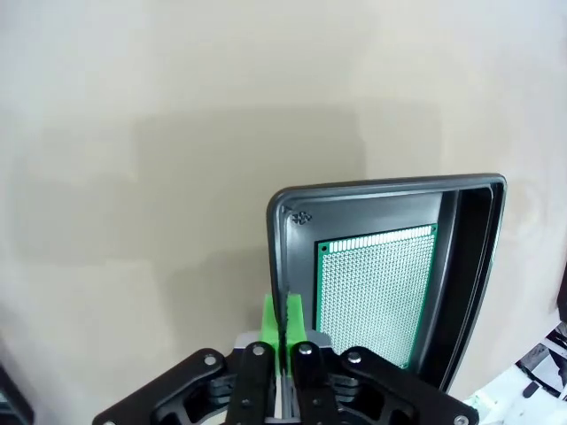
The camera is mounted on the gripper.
Distance, point (471, 285) to point (236, 230)?
1: 1.4 centimetres
2: 3.1 centimetres
3: 6.8 centimetres
4: 14.7 centimetres
=> 4: 14.7 centimetres
What is the distance between the camera and point (471, 285)?
1: 10.5 centimetres
2: 16.0 centimetres
=> 2: 16.0 centimetres
Can you see whether point (236, 230) or point (268, 214) is farther from the camera?
1: point (236, 230)
2: point (268, 214)
=> 1: point (236, 230)
How long would a straight line from point (383, 383) to point (94, 208) be?
1: 10.2 centimetres
2: 17.4 centimetres
=> 2: 17.4 centimetres
Point (210, 174) — depth?
1: 38.6 centimetres
2: 18.3 centimetres
=> 2: 18.3 centimetres
What depth would a depth sensor at the camera report for point (383, 383)?
1: 8.6 centimetres
2: 5.2 centimetres
3: 3.1 centimetres
4: 14.3 centimetres
=> 1: 8.6 centimetres
At what distance from the camera does point (94, 208) appear?
1: 25.1 centimetres
2: 37.7 centimetres
3: 16.7 centimetres
=> 3: 16.7 centimetres
What is the distance between the camera and point (233, 221)?
1: 11.3 centimetres
2: 19.5 centimetres
3: 6.6 centimetres
4: 3.9 centimetres
=> 2: 19.5 centimetres
